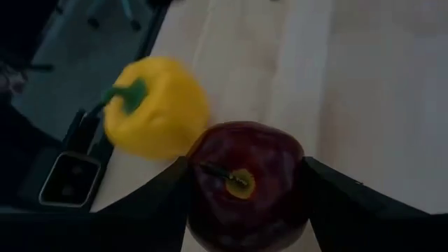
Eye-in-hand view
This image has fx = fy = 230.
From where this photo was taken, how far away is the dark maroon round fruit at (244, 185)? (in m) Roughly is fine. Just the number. 0.09
